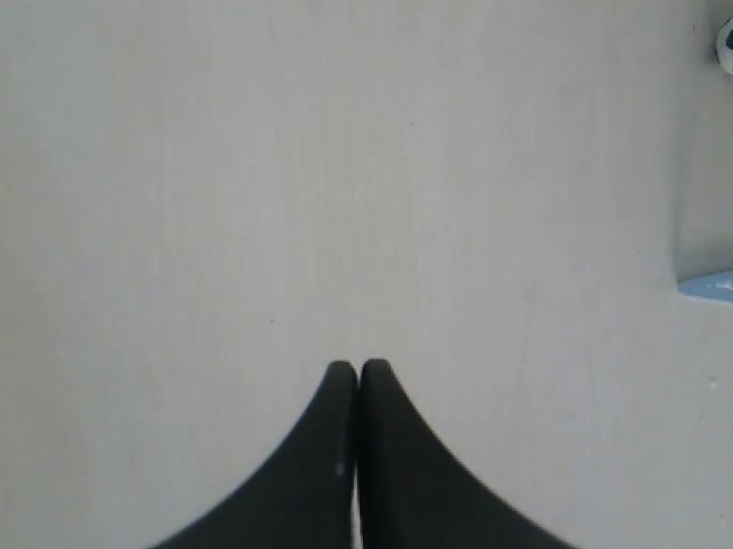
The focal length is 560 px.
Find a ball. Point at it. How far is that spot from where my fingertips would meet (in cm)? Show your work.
Where the fingertips would meet: pixel (362, 401), depth ≈ 12.0 cm
Ball: pixel (727, 47), depth ≈ 30.7 cm
Ahead = object depth - fingertip depth = 30.7 - 12.0 = 18.7 cm
Right of the fingertips ≈ 19.6 cm
Down from the fingertips ≈ -14.2 cm
Distance = sqrt(ahead^2 + right^2 + down^2) = sqrt(18.7^2 + 19.6^2 + (-14.2)^2) = 30.6 cm
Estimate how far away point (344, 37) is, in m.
0.217
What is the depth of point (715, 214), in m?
0.317
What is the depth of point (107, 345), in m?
0.194
